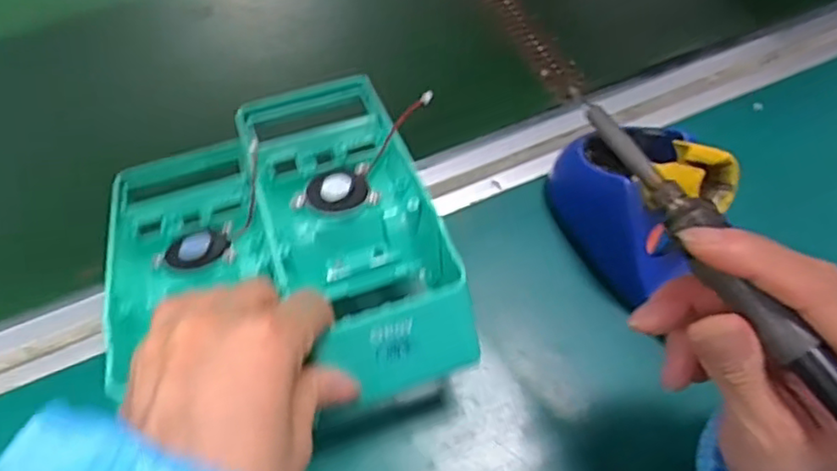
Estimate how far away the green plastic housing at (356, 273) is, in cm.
34.2
